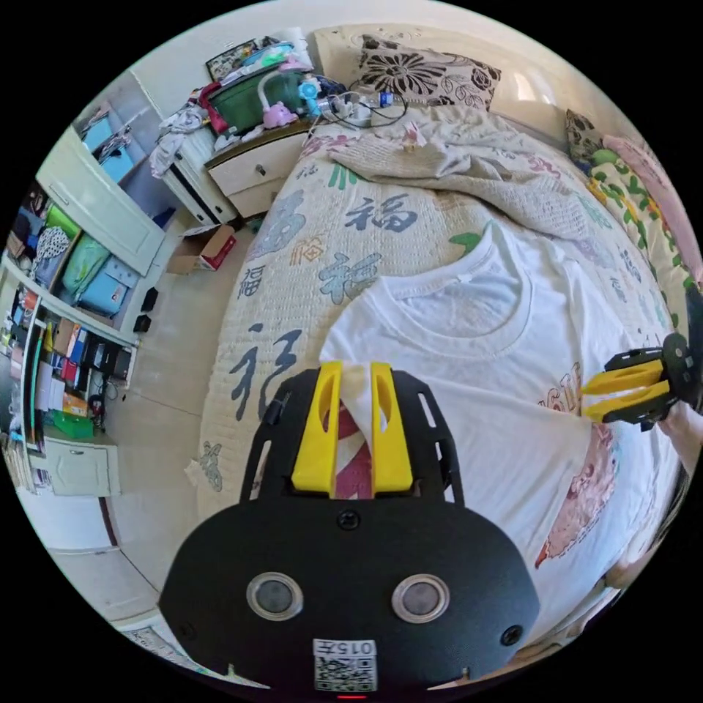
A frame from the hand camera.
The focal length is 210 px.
Determine whether the point at (x=395, y=298) is positioned farther from the camera than the point at (x=455, y=428).
[A] No [B] Yes
[B] Yes

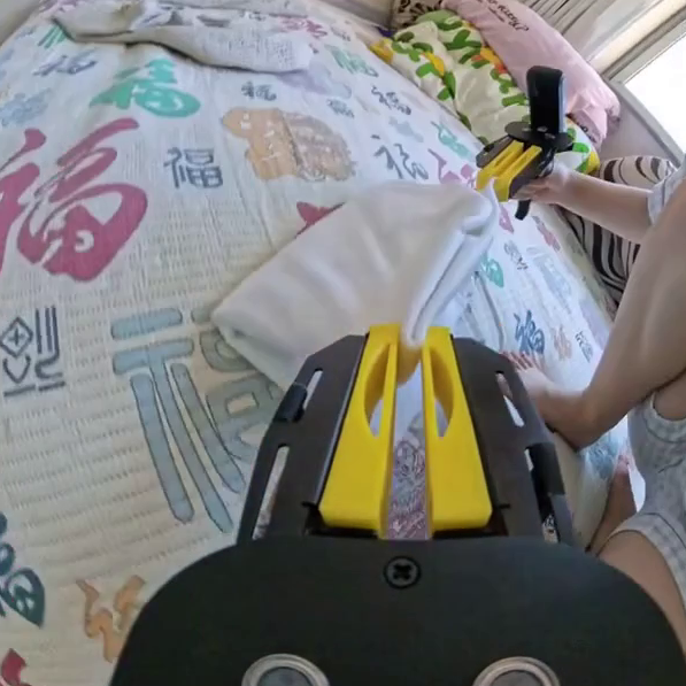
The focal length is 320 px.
Determine whether the point at (x=148, y=205) is positioned farther from the camera than the point at (x=159, y=485).
[A] Yes [B] No
[A] Yes

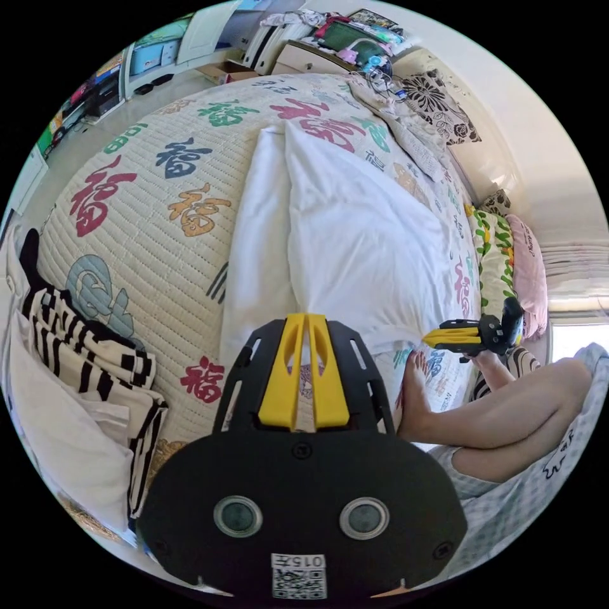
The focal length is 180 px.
Determine whether the point at (x=167, y=319) is positioned farther from the camera than the point at (x=358, y=248).
[A] No [B] Yes
[A] No

